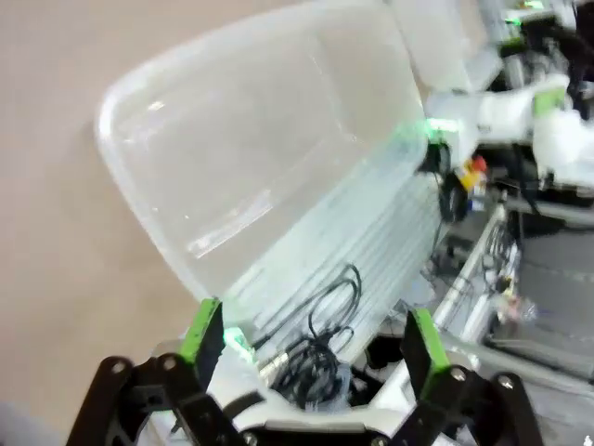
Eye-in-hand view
Estimate, in the real 3D scene, the distance from the spot at pixel (111, 236) to the spot at pixel (576, 167). Reply in plain English.
A straight line from the spot at pixel (111, 236) to the spot at pixel (576, 167) would be 31.8 inches long.
Range to the spot at pixel (111, 236)? Reply in plain English.
The distance from the camera to the spot at pixel (111, 236) comes out to 11.2 inches.
how far past the spot at pixel (260, 200) is the spot at pixel (341, 315), depth-wise
Reply in plain English.
Subtracting the depth of the spot at pixel (260, 200) from that of the spot at pixel (341, 315) gives 13.2 inches.
Which of the spot at pixel (576, 167) and the spot at pixel (62, 347) is at the front, depth-wise? Reply in plain English.
Comparing how far the spot at pixel (576, 167) and the spot at pixel (62, 347) are from the camera, the nearer is the spot at pixel (62, 347).
How much distance separates the camera from the spot at pixel (336, 335)? Reply in plain English.
The range from the camera to the spot at pixel (336, 335) is 28.0 inches.
Please report the distance between the lens and the spot at pixel (341, 306). Reply in plain English.
The spot at pixel (341, 306) lies at roughly 28.0 inches from the camera.
How far is the spot at pixel (260, 200) away from the spot at pixel (336, 335)? Reply in plain English.
As the crow flies, the spot at pixel (260, 200) to the spot at pixel (336, 335) is 17.5 inches.
How far is the spot at pixel (341, 315) to the spot at pixel (341, 306)? Reply in plain English.
The actual distance between the spot at pixel (341, 315) and the spot at pixel (341, 306) is close to 0.9 inches.
